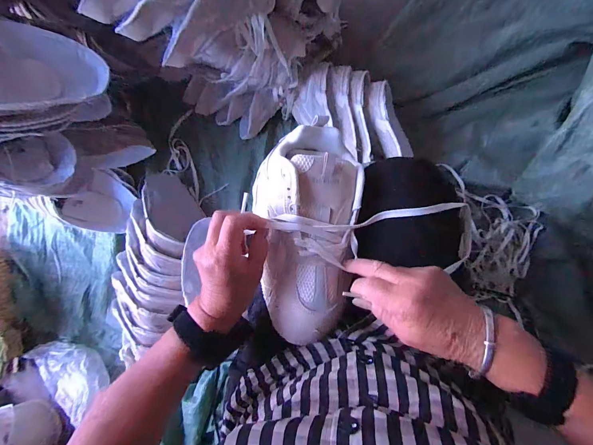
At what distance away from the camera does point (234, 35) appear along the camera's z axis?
537mm

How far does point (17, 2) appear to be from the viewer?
0.588 meters

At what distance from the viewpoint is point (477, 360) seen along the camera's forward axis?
0.260 m

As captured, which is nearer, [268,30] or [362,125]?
[268,30]

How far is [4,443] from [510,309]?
1221 mm

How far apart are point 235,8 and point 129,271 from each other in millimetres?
590

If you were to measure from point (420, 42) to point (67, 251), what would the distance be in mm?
1116

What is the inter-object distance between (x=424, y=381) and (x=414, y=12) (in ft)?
2.766

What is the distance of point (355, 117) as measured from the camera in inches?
24.66

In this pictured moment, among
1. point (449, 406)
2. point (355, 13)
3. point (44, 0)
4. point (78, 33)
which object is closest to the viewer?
point (449, 406)

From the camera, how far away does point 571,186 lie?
497mm

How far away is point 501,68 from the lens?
27.39 inches

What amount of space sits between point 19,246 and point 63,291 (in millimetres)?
177

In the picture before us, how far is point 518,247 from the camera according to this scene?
682mm

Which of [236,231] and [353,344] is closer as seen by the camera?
[236,231]

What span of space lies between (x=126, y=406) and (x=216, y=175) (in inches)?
23.89

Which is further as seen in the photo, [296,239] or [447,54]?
[447,54]

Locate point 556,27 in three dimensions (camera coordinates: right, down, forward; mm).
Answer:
(585, -437, 671)

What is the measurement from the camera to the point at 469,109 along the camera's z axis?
2.370 ft

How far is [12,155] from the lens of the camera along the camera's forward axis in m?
0.514

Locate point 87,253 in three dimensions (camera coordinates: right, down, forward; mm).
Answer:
(-591, 87, 845)

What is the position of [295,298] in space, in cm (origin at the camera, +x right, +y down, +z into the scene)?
(-0.1, 9.0, 35.2)

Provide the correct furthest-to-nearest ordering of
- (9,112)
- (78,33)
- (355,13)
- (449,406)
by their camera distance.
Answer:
(355,13) > (78,33) > (9,112) > (449,406)
